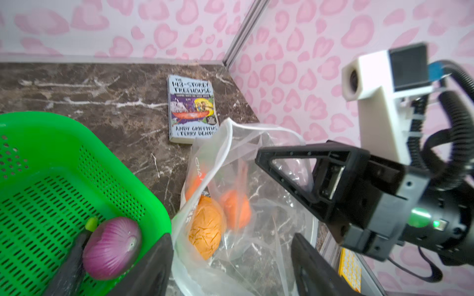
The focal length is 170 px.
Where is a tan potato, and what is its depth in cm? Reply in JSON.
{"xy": [205, 228], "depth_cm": 25.3}
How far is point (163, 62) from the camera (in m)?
0.51
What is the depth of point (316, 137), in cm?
59.4
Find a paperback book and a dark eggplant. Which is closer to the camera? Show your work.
Paperback book: at (192, 107), depth ≈ 45.6 cm
Dark eggplant: at (69, 266), depth ≈ 21.4 cm
Depths: 21.4 < 45.6
Closer: dark eggplant
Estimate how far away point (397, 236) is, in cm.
10.8
